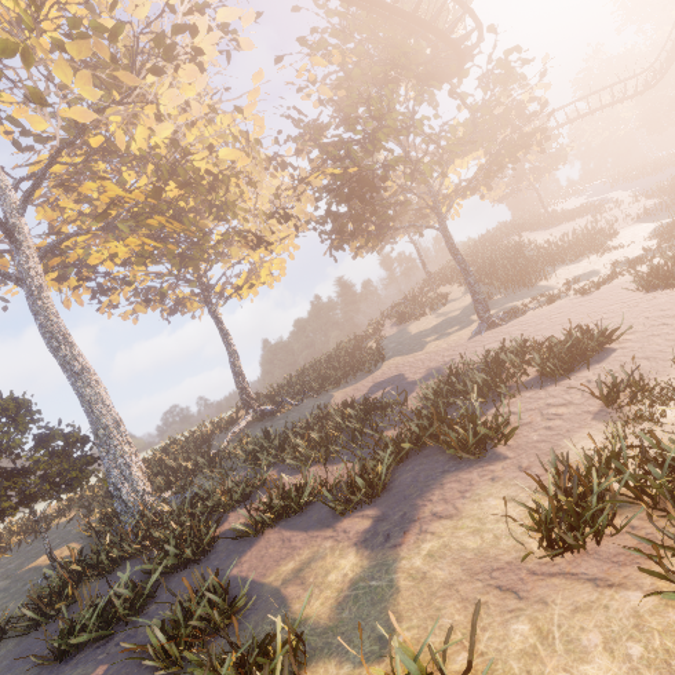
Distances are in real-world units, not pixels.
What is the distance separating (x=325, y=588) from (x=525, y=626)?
384 centimetres

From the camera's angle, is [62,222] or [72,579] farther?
[62,222]

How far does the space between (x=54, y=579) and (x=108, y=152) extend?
21.3 meters

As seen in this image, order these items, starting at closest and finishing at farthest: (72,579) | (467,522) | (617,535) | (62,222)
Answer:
(617,535), (467,522), (72,579), (62,222)

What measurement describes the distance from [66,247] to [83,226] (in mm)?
9071

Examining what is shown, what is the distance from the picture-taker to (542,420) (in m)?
10.9

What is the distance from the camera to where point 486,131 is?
2673cm

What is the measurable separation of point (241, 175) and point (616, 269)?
22551 mm

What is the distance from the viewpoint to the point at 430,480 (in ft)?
34.0

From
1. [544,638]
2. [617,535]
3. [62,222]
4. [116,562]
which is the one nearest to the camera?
[544,638]

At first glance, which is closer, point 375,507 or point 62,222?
point 375,507

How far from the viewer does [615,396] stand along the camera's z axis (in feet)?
34.0

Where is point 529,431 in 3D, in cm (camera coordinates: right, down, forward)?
(486, 238, 1060)

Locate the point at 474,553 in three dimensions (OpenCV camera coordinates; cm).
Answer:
(237, 371, 722)

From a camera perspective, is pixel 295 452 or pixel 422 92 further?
pixel 422 92

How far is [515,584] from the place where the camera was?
20.1 feet

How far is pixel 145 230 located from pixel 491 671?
2565cm

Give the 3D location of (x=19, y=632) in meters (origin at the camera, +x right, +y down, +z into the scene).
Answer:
(-8.65, 8.15, 12.54)

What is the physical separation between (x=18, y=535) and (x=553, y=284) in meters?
32.0

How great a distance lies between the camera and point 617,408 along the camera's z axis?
395 inches

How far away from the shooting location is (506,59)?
19487 millimetres

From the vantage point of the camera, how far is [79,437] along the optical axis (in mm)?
16821

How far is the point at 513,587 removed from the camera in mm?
6103
